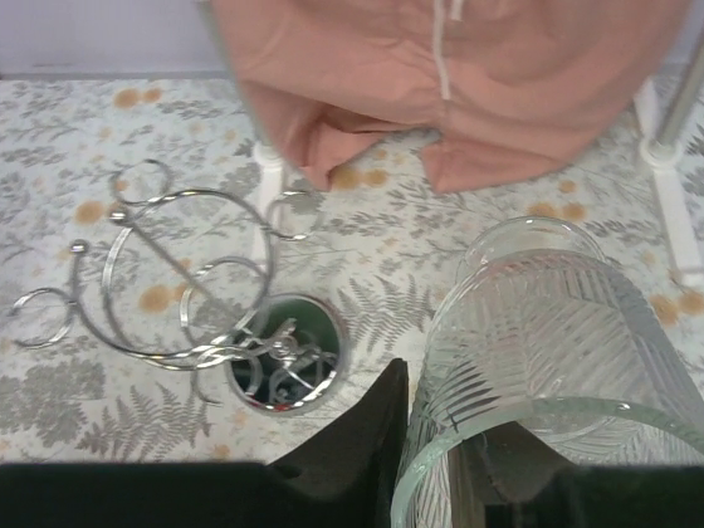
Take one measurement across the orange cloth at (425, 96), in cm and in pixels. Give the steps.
Actual size ~ 41.7 cm
Edges: (245, 96), (632, 96)
Size in the image = 632 - 245 = 387 px
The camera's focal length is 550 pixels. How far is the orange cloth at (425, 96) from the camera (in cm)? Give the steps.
Distance = focal length * actual size / size in the image = 550 * 41.7 / 387 = 59.3 cm
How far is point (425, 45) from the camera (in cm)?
57.6
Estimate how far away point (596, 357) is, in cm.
10.2
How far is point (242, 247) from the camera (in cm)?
70.1
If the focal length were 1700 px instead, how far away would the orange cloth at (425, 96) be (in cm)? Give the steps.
Distance = focal length * actual size / size in the image = 1700 * 41.7 / 387 = 183.2 cm
